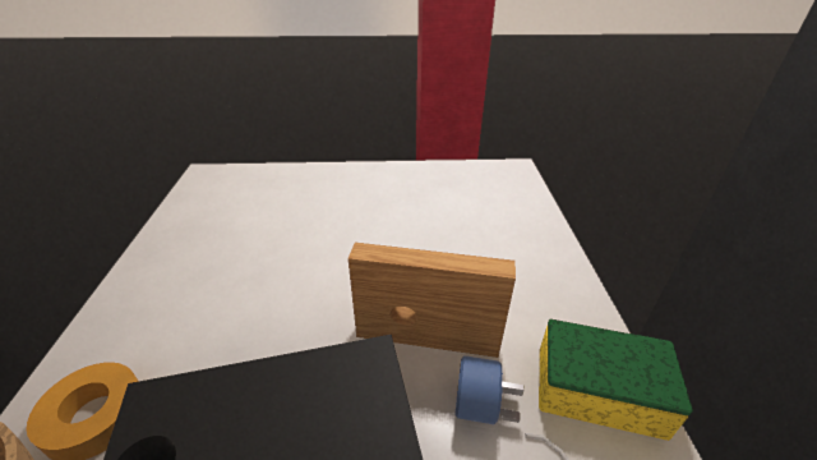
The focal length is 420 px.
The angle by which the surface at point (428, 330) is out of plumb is 0°.
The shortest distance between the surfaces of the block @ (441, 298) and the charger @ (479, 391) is 24 millimeters.
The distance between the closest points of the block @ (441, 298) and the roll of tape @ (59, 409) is 169 millimeters.
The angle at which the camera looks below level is 38°.
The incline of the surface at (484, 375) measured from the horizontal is 1°.
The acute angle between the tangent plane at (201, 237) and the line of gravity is 90°.
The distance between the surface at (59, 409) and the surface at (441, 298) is 287 millimeters.
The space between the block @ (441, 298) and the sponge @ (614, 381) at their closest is 33 millimeters.
